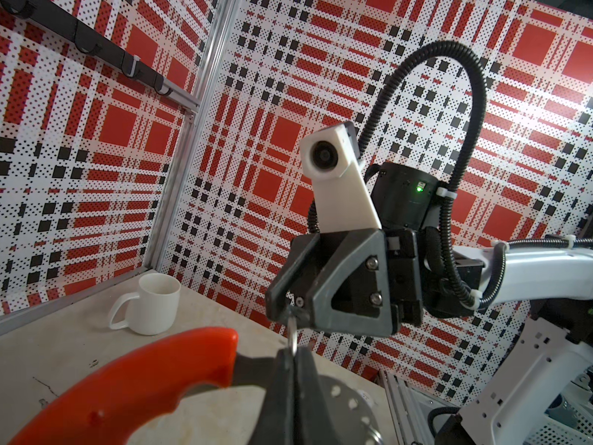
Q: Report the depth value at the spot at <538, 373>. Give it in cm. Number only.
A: 33.9
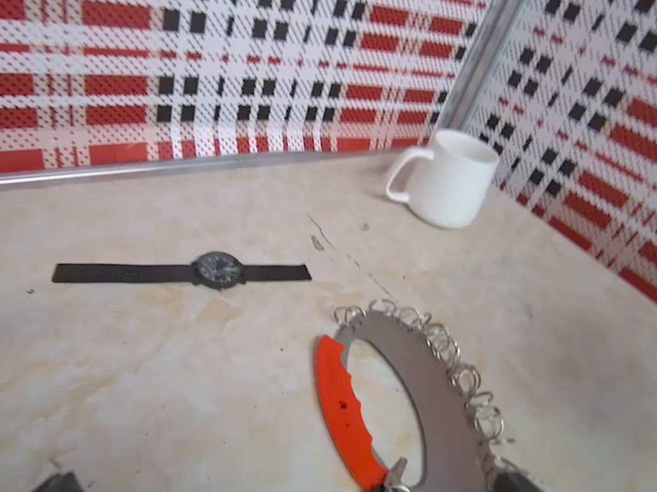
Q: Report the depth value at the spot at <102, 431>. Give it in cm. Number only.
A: 25.1
